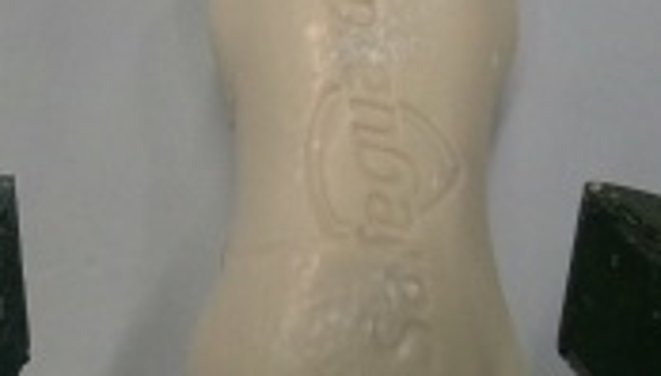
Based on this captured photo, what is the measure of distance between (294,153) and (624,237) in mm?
49

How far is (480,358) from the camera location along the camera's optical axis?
0.121m

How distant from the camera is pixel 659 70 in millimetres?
169

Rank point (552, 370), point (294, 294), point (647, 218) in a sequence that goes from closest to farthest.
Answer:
point (647, 218)
point (294, 294)
point (552, 370)

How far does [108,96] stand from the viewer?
0.157 meters

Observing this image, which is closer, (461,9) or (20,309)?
(20,309)

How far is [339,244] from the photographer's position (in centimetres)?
12.1

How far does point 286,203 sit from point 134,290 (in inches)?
1.60

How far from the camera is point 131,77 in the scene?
0.519 ft

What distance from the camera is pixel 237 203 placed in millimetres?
131

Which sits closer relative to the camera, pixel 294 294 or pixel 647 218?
pixel 647 218

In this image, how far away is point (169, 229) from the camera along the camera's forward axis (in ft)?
0.495

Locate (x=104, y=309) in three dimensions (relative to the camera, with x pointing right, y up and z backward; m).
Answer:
(-0.041, -0.022, -0.146)

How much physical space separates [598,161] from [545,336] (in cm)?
3.5

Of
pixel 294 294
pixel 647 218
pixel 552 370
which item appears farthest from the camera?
pixel 552 370

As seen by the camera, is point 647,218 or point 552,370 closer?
point 647,218

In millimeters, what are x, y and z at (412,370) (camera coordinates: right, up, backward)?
(11, -26, -117)

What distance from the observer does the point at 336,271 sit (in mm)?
120

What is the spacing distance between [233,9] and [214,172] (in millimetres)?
32

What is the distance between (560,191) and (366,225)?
53mm

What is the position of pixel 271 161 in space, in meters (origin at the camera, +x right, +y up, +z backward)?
(-0.009, 0.004, -0.128)

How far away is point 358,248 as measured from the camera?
12.1cm
